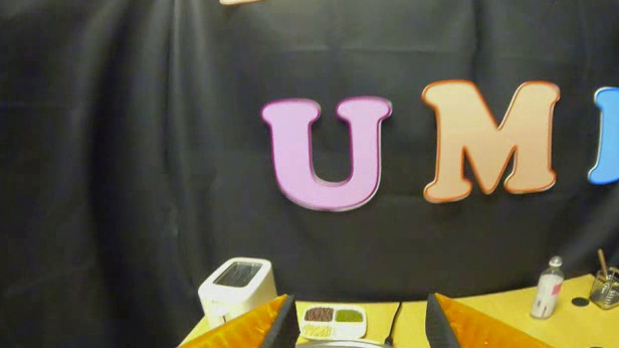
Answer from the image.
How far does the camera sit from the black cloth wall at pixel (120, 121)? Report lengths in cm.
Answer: 68.9 centimeters
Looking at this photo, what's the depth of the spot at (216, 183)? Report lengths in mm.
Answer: 830 millimeters
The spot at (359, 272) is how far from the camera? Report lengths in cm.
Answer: 78.6 centimeters
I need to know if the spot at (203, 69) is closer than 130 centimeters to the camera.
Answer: Yes
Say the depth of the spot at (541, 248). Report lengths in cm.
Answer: 65.9 centimeters
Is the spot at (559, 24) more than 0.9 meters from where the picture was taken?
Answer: No
